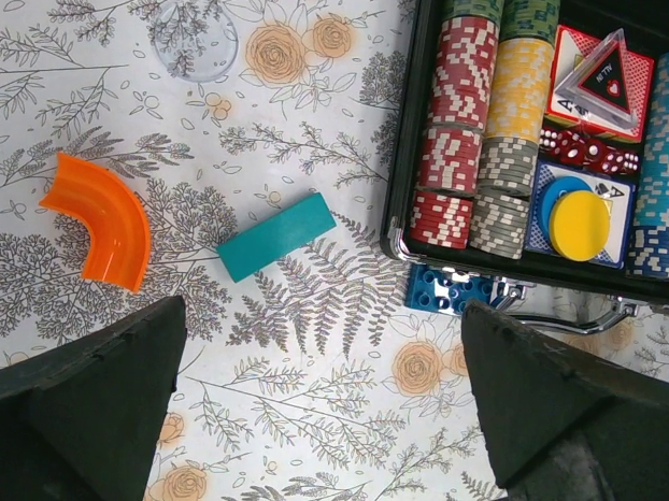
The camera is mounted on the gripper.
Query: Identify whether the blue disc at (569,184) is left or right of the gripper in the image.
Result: right
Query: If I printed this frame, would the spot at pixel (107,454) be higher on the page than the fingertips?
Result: no
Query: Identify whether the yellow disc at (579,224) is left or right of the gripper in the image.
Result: right
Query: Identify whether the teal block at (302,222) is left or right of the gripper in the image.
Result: left
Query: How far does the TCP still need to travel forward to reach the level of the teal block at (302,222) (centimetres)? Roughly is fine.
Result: ~12cm
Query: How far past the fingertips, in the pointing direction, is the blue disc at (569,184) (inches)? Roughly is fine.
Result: ~6in
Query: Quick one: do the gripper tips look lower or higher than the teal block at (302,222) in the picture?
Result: lower
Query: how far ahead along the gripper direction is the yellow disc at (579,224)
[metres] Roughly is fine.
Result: ~0.14m
